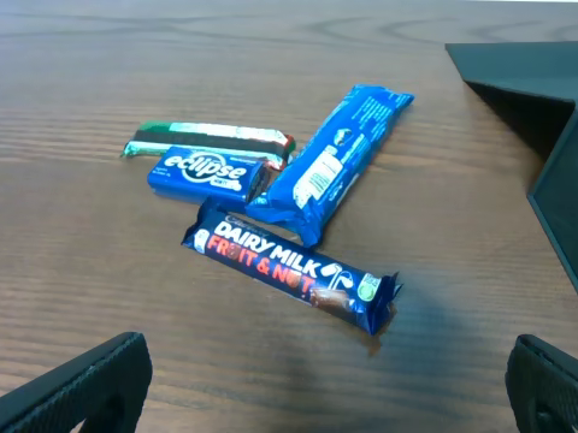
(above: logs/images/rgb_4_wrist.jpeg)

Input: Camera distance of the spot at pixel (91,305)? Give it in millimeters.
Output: 253 mm
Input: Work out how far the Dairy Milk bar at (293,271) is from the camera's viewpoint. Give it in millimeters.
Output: 236 mm
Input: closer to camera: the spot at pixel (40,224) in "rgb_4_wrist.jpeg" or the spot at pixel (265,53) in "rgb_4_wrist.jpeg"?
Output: the spot at pixel (40,224) in "rgb_4_wrist.jpeg"
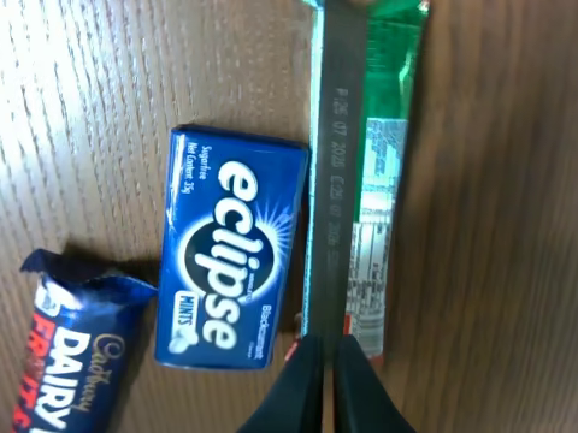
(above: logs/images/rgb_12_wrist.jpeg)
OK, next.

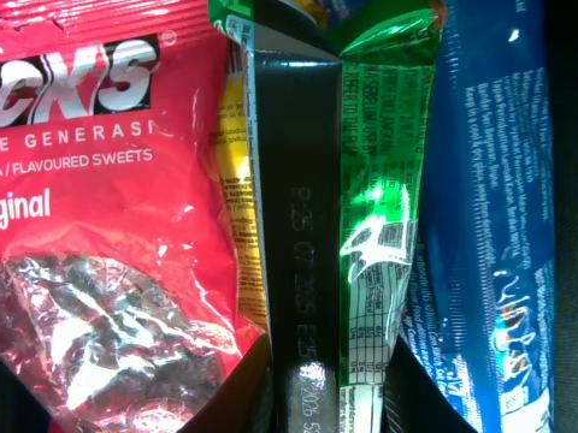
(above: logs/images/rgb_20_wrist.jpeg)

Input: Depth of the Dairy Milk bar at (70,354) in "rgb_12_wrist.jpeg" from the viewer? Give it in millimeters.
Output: 135 mm
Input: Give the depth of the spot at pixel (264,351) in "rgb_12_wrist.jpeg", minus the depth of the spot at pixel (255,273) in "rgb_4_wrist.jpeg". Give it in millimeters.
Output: -111 mm
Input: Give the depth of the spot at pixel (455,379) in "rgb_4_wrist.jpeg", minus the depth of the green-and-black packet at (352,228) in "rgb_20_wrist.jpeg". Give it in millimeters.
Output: 137 mm
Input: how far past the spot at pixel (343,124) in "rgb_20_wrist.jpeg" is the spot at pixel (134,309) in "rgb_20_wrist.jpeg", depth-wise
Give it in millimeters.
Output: 59 mm
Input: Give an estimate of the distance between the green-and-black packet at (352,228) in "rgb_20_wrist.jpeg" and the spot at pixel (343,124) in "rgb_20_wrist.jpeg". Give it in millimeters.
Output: 18 mm
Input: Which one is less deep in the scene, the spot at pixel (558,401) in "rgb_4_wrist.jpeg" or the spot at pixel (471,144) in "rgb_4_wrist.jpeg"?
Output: the spot at pixel (558,401) in "rgb_4_wrist.jpeg"
